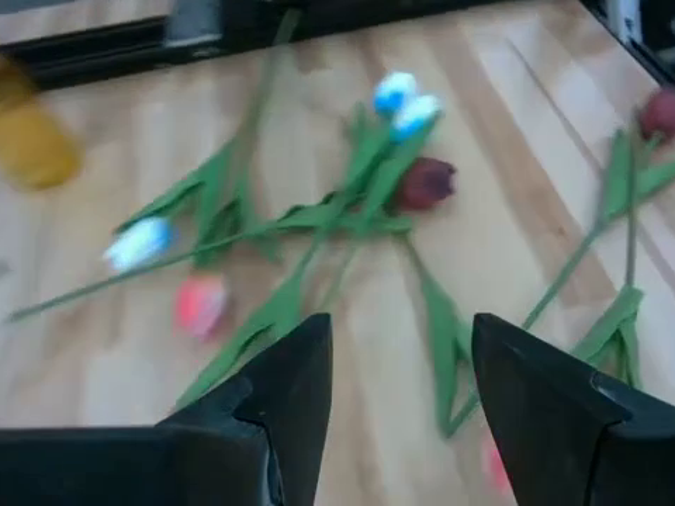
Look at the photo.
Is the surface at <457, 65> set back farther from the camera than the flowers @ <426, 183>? yes
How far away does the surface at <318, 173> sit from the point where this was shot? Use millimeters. 382 millimeters
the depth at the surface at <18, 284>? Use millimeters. 353 millimeters
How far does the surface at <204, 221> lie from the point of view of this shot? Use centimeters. 35.1 centimeters
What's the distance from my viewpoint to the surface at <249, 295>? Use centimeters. 32.2 centimeters
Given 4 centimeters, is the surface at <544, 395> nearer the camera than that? no
